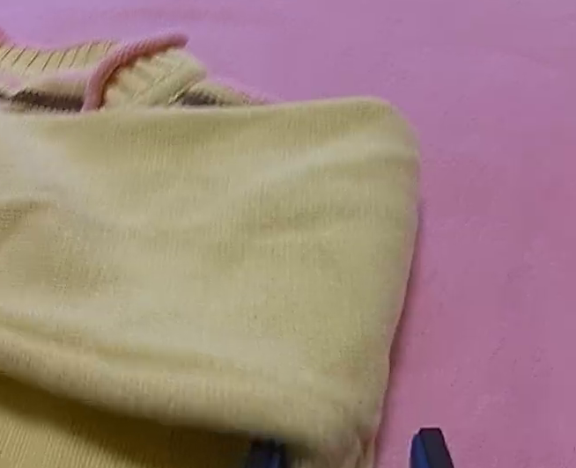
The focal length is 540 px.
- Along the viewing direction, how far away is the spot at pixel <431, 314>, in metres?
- The depth of the spot at pixel <431, 314> is 0.16 metres.
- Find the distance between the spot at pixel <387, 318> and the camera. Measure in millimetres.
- Along the camera's viewing axis, the spot at pixel <387, 318> is 135 millimetres out.
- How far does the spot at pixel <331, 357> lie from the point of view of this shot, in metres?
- The spot at pixel <331, 357> sits 0.12 metres from the camera.
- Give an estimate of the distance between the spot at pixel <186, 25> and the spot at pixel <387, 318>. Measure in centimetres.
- Measured point to point, the spot at pixel <186, 25> and the spot at pixel <387, 318> are 20 centimetres apart.
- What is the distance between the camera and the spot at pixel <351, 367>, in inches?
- Looking through the camera, the spot at pixel <351, 367> is about 5 inches away.
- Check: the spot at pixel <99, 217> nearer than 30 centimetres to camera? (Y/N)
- Y
